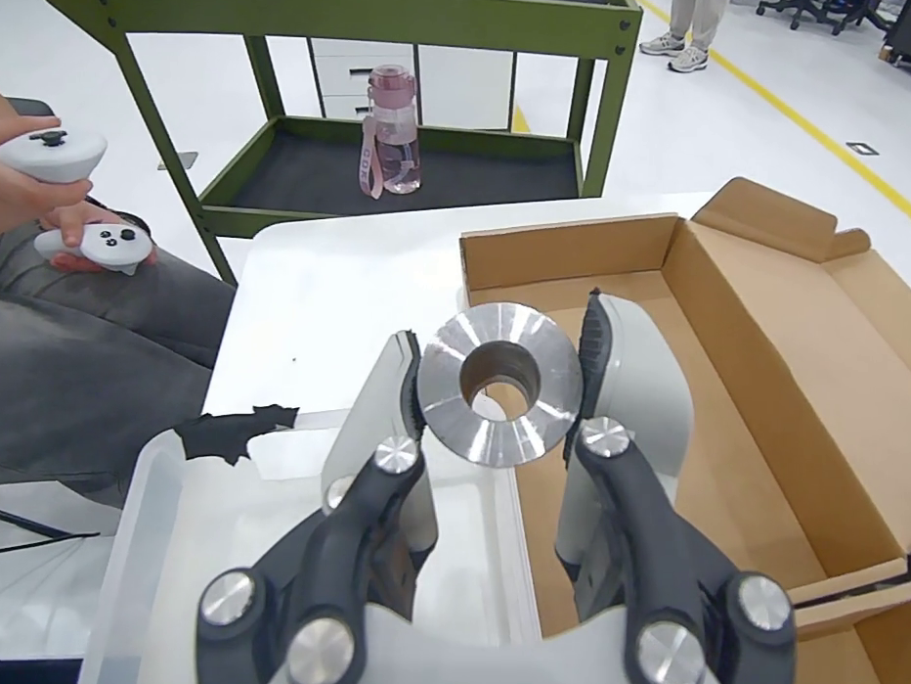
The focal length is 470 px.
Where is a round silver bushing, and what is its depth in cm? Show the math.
Position in the image: (530, 347)
Endpoints: (486, 304), (513, 465)
Size in the image = sqrt((513 - 486)^2 + (465 - 304)^2) = 163 px
Actual size ≈ 3.9 cm
Depth = focal length * actual size / size in the image = 470 * 3.9 / 163 = 11.2 cm
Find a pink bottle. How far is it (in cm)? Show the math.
Position in the image: (391, 89)
Endpoints: (388, 64), (395, 192)
Size in the image = sqrt((395 - 388)^2 + (192 - 64)^2) = 128 px
Actual size ≈ 22.1 cm
Depth = focal length * actual size / size in the image = 470 * 22.1 / 128 = 81.1 cm
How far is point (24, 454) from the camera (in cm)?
43.4
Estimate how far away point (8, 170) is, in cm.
38.6
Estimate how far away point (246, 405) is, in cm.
37.8
